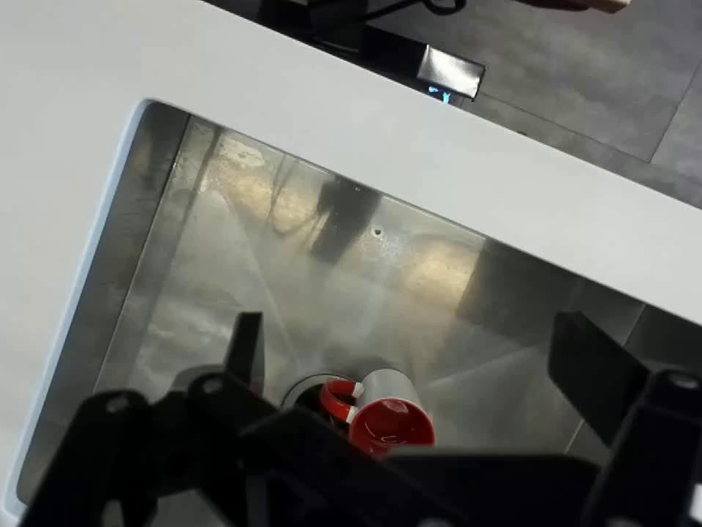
Please tell me the depth of the point at (232, 280) as seen from the camera. Give it in m. Number only.
0.628
which is deeper the point at (465, 335) or the point at (83, 167)
point at (465, 335)
How much distance separates the camera from the point at (338, 230) (m)? Number only.
0.622
Need depth of the point at (476, 211) from the camera. Give it in m. Number only.
0.455
From the camera, how far is the point at (398, 343) (m)? Number only.
0.646
